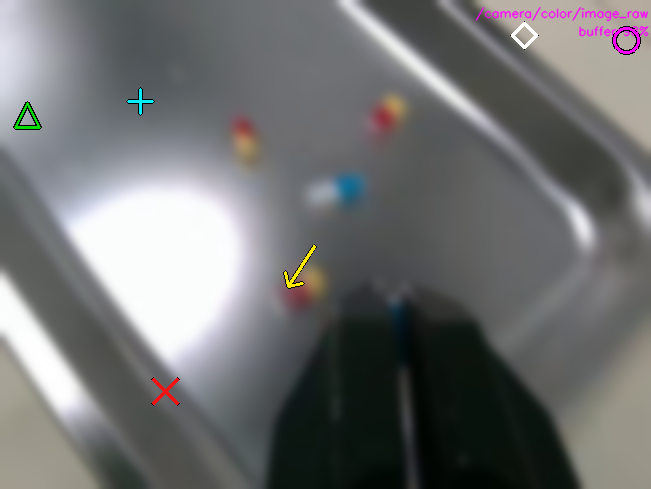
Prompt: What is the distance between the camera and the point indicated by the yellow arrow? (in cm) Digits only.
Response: 18.7

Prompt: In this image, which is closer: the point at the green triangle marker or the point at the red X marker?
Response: point at the red X marker

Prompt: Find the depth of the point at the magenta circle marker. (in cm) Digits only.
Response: 25.5

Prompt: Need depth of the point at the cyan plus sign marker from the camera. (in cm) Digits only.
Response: 21.7

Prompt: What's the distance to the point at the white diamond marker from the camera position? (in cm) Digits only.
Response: 25.1

